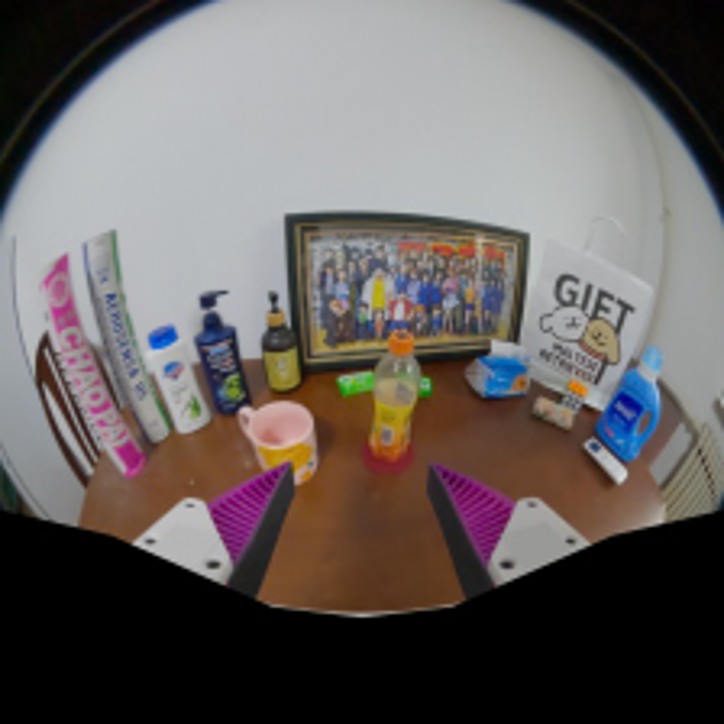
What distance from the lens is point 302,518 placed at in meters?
0.34

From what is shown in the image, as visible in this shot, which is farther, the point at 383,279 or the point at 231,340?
the point at 383,279

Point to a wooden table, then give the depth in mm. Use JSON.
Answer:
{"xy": [363, 557], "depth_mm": 297}

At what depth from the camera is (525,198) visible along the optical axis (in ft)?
2.03

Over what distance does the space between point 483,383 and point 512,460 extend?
191 millimetres

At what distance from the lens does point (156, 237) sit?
482 mm

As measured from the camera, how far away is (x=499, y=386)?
0.57m

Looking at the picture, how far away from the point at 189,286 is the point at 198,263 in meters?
0.06

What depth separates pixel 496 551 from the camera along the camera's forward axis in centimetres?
6.3

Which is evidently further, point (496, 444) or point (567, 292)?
point (567, 292)

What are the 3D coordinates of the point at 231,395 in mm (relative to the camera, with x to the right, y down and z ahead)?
(-251, 67, 490)

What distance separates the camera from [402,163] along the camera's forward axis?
0.53 m

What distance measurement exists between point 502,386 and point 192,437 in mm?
650

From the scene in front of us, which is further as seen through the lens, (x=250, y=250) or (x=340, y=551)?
(x=250, y=250)

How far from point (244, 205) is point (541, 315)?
73.3 centimetres

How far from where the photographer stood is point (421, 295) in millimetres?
641

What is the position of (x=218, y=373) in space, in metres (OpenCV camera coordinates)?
(-0.260, 0.023, 0.458)

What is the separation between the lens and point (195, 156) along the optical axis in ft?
1.35
